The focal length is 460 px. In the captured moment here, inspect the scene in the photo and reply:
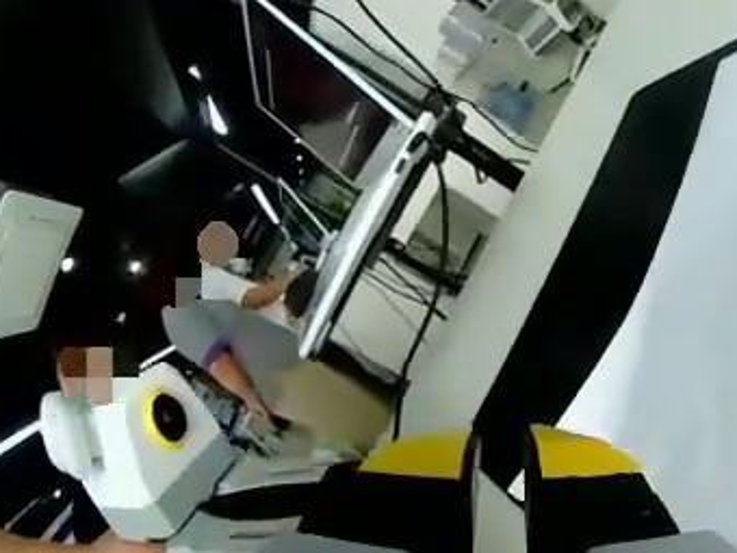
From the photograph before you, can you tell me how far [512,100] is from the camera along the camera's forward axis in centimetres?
339.9

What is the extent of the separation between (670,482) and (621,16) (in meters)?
0.594

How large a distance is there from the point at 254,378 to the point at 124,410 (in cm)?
150.0

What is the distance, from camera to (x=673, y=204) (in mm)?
206

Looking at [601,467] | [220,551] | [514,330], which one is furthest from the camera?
[514,330]

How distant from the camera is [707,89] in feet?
0.705

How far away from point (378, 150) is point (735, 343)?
461 millimetres

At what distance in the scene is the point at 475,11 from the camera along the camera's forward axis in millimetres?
3231

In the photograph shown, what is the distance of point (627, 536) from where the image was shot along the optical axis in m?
0.060

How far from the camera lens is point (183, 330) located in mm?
1619

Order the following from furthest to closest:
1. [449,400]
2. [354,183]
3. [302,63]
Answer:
[354,183], [302,63], [449,400]

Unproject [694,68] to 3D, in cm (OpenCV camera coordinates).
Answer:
(22.7, -15.0, 24.2)

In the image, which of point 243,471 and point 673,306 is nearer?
point 673,306

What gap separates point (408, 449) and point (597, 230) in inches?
9.57

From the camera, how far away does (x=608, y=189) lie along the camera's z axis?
0.287 meters

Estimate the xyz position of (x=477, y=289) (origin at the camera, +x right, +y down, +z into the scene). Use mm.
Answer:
(108, 13, 446)

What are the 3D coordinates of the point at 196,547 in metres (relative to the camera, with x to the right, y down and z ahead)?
(-0.080, 0.113, 0.160)

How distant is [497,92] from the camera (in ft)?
11.579

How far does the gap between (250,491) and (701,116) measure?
0.327 meters

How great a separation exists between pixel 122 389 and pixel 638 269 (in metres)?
0.263

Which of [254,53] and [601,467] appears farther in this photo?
[254,53]

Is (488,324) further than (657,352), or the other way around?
(488,324)

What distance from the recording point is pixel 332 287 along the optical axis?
16.62 inches
